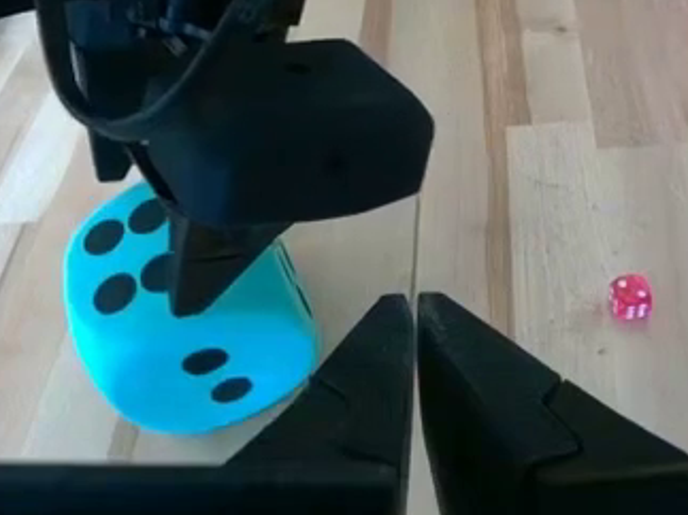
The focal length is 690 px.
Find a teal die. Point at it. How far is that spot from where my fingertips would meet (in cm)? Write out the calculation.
Where the fingertips would meet: at (414, 318), depth: about 11.0 cm
Teal die: at (186, 328), depth: about 24.5 cm
Ahead = object depth - fingertip depth = 24.5 - 11.0 = 13.5 cm
Right of the fingertips: about -6.8 cm
Down from the fingertips: about 2.7 cm
Total distance = sqrt(ahead^2 + right^2 + down^2) = sqrt(13.5^2 + (-6.8)^2 + 2.7^2) = 15.4 cm
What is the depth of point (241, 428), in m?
0.293
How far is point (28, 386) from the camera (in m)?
0.331
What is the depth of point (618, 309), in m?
0.284
